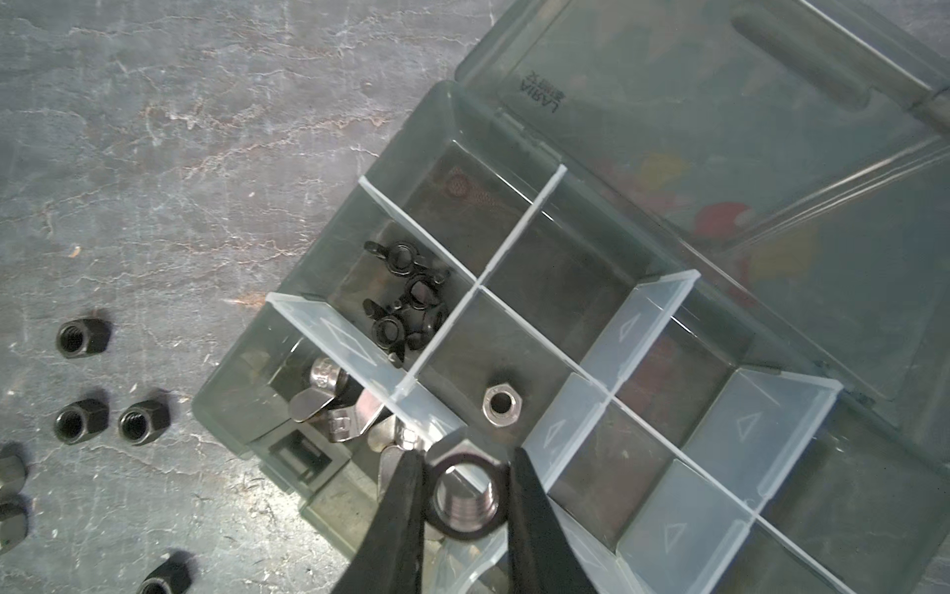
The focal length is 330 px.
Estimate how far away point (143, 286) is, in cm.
21.4
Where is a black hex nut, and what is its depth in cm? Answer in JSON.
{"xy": [146, 419], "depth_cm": 19.4}
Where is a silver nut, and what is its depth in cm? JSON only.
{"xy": [502, 401], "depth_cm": 19.6}
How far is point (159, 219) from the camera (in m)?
0.217
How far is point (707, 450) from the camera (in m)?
0.177
